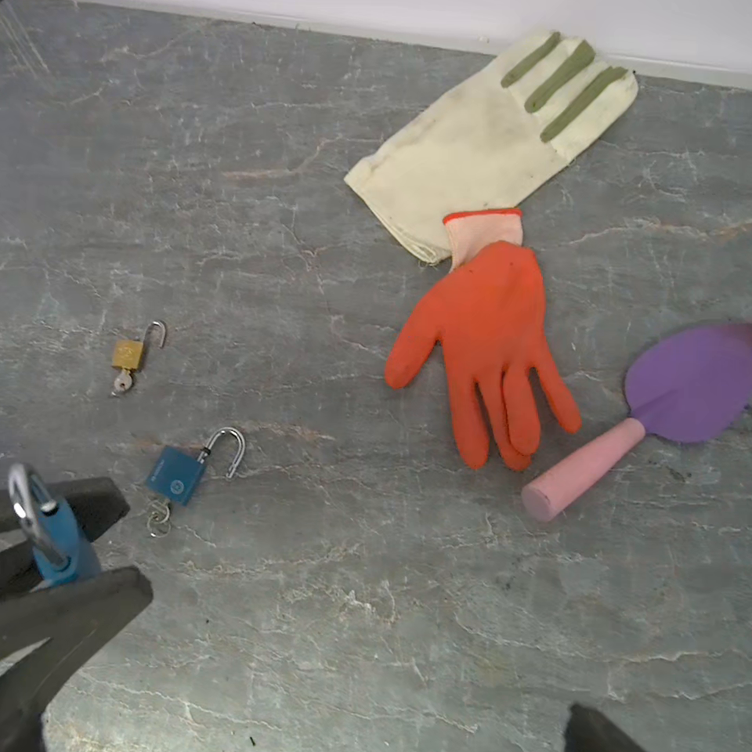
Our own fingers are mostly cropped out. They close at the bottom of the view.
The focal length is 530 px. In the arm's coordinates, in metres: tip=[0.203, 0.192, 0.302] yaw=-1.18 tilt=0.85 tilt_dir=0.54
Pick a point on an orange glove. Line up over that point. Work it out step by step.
Orange glove: pixel (488, 334)
Spot straight below the gripper: (367, 678)
Gap right in the image ≈ 0.104 m
Gap up in the image ≈ 0.229 m
Image right, in the arm's axes = (cos(yaw), sin(yaw)) = (cos(-1.18), sin(-1.18)) = (0.381, -0.925)
Image up, in the arm's axes = (-sin(yaw), cos(yaw)) = (0.925, 0.381)
Move = gap right × image right + gap up × image up = 0.104 × (0.381, -0.925) + 0.229 × (0.925, 0.381) = (0.251, -0.009) m
Goal = tip + move = (0.203, 0.192) + (0.251, -0.009) = (0.454, 0.183) m
Length of the move = √(0.251² + (-0.009)²) = 0.251 m
Already lined up (within 0.02 m)? 0.251 ≥ 0.02, so no
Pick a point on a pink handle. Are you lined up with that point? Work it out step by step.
Pink handle: pixel (584, 470)
Spot straight below the gripper: (367, 678)
Gap right in the image ≈ 0.152 m
Gap up in the image ≈ 0.121 m
Image right, in the arm's axes = (cos(yaw), sin(yaw)) = (cos(-1.18), sin(-1.18)) = (0.381, -0.925)
Image up, in the arm's axes = (-sin(yaw), cos(yaw)) = (0.925, 0.381)
Move = gap right × image right + gap up × image up = 0.152 × (0.381, -0.925) + 0.121 × (0.925, 0.381) = (0.170, -0.094) m
Goal = tip + move = (0.203, 0.192) + (0.170, -0.094) = (0.373, 0.098) m
Length of the move = √(0.170² + (-0.094)²) = 0.194 m
Lined up (within 0.02 m)? 0.194 ≥ 0.02, so no
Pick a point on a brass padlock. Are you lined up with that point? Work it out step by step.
Brass padlock: pixel (129, 356)
Spot straight below the gripper: (367, 678)
Gap right in the image ≈ -0.197 m
Gap up in the image ≈ 0.247 m
Image right, in the arm's axes = (cos(yaw), sin(yaw)) = (cos(-1.18), sin(-1.18)) = (0.381, -0.925)
Image up, in the arm's axes = (-sin(yaw), cos(yaw)) = (0.925, 0.381)
Move = gap right × image right + gap up × image up = -0.197 × (0.381, -0.925) + 0.247 × (0.925, 0.381) = (0.153, 0.276) m
Goal = tip + move = (0.203, 0.192) + (0.153, 0.276) = (0.356, 0.468) m
Length of the move = √(0.153² + 0.276²) = 0.316 m
Lined up (within 0.02 m)? 0.316 ≥ 0.02, so no
